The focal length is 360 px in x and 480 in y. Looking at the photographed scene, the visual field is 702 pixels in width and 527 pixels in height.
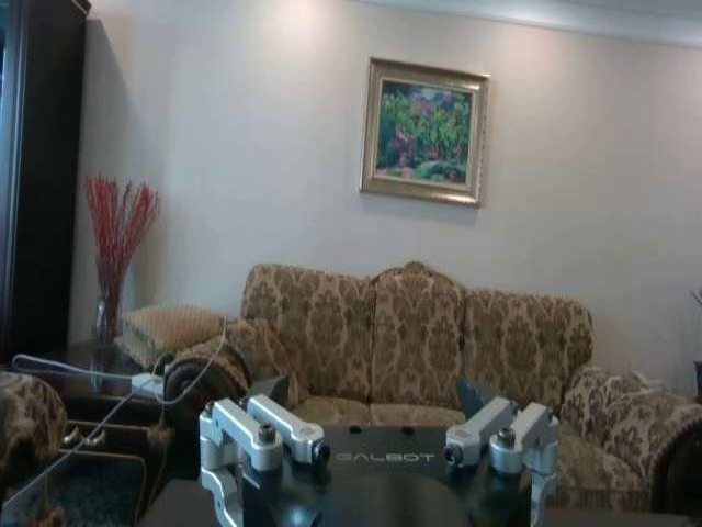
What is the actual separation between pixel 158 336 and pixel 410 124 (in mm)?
1696

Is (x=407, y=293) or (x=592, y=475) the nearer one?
(x=592, y=475)

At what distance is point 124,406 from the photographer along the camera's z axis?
1417mm

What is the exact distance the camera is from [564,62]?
7.638ft

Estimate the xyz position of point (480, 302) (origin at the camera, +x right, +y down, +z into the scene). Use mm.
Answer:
(704, 145, 2028)

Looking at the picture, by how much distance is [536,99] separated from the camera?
2319 mm

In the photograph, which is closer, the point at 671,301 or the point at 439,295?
the point at 439,295

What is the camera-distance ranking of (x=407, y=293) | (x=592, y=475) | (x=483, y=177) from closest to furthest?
1. (x=592, y=475)
2. (x=407, y=293)
3. (x=483, y=177)

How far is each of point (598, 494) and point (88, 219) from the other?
2.869 meters

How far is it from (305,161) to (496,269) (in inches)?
52.38

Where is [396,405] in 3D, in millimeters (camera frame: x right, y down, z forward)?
(200, 525, 1819)

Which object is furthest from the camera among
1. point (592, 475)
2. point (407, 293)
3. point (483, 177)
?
point (483, 177)

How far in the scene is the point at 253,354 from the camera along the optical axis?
4.939ft

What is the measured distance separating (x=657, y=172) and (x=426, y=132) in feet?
5.089

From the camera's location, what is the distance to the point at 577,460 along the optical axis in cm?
143.6

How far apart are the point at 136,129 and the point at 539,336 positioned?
2.579 m

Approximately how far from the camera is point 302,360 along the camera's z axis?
1.867 m

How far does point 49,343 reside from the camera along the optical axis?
208.7cm

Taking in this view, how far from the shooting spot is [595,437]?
1665mm

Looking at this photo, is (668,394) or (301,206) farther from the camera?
(301,206)

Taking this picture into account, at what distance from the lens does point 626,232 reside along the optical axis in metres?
2.333

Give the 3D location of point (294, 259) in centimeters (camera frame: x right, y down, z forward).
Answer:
(-39.5, -4.2, 223.8)

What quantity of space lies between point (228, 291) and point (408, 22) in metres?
1.724
